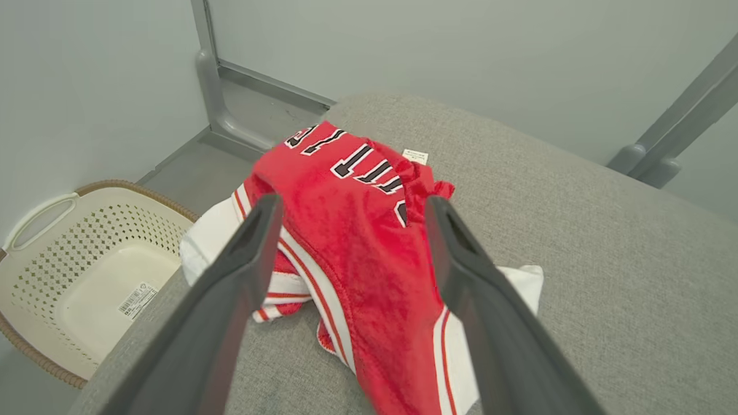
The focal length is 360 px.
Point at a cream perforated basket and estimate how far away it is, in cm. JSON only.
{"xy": [115, 236], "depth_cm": 62.7}
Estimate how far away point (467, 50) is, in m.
0.67
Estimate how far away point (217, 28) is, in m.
0.88
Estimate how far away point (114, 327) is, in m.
0.58
